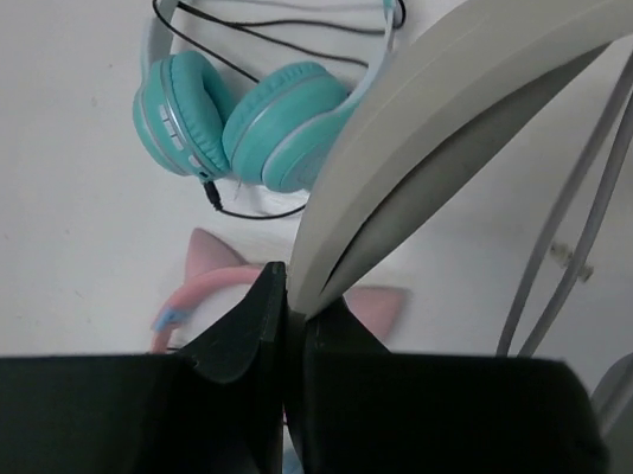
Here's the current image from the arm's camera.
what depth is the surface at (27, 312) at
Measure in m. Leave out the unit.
0.431
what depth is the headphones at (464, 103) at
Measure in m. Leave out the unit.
0.078
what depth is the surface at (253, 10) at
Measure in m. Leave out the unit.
0.342
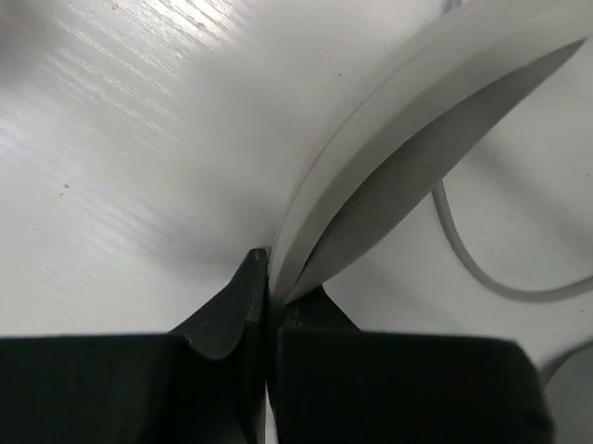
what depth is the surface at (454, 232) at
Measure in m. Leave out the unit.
0.154
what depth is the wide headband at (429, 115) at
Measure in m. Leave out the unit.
0.077
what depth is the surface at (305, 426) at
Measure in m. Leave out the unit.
0.030
